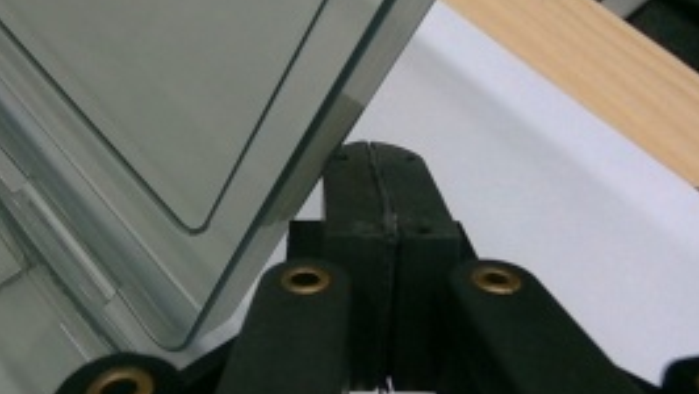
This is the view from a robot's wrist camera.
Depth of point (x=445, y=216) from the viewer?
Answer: Point (x=445, y=216) sits about 0.083 m away.
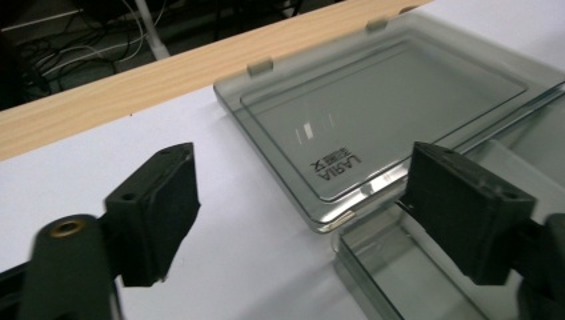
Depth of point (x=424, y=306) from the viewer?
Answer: Point (x=424, y=306) sits about 0.137 m away.
